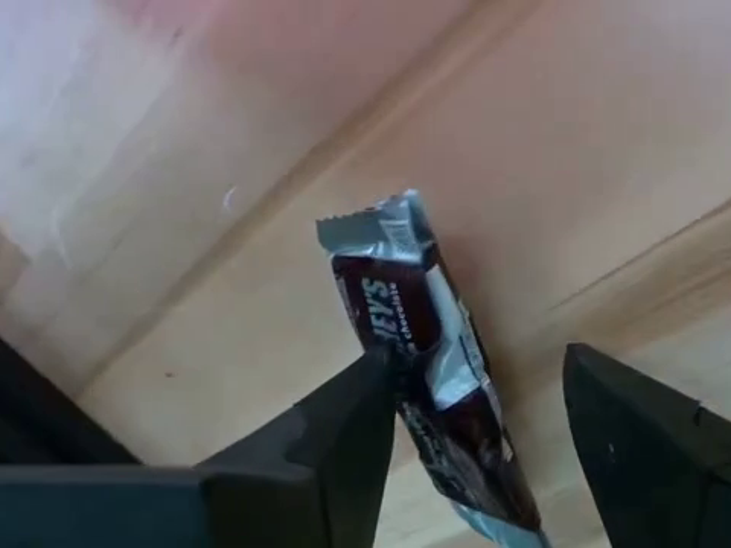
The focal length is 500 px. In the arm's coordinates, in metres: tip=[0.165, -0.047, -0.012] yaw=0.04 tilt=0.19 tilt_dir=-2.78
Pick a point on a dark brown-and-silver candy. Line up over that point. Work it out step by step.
Dark brown-and-silver candy: pixel (433, 350)
Going straight down, the gripper lands at: (482, 364)
Gap right in the image ≈ -0.009 m
Gap up in the image ≈ 0.010 m
Image right, in the arm's axes = (cos(yaw), sin(yaw)) = (cos(0.04), sin(0.04)) = (0.999, 0.040)
Image up, in the arm's axes = (-sin(yaw), cos(yaw)) = (-0.040, 0.999)
Move = gap right × image right + gap up × image up = -0.009 × (0.999, 0.040) + 0.010 × (-0.040, 0.999) = (-0.009, 0.010) m
Goal = tip + move = (0.165, -0.047) + (-0.009, 0.010) = (0.156, -0.037) m
Length of the move = √((-0.009)² + 0.010²) = 0.013 m
Lined up before moving (within 0.02 m)? 0.013 < 0.02, so yes
